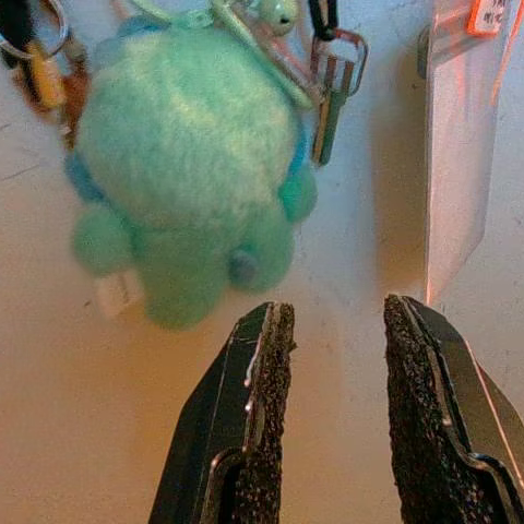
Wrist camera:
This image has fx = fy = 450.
For a two-finger grasp, how wide is the plush @ (190, 171), in meters?
About 0.077m.
Is the plush @ (190, 171) or the key @ (341, 86) the nearer one?
The plush is closer to the camera.
Camera distance of the tag @ (486, 19), in meters?
0.129m.
